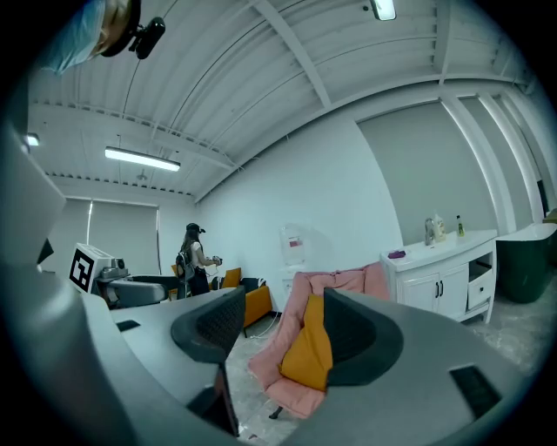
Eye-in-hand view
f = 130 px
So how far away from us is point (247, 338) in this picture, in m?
The depth is 1.291 meters.

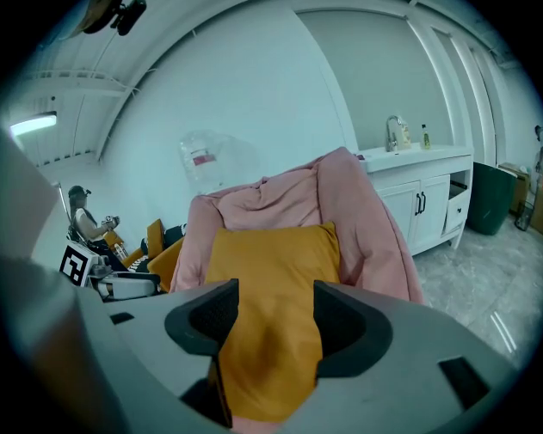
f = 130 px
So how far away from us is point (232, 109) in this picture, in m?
The depth is 0.874 meters.

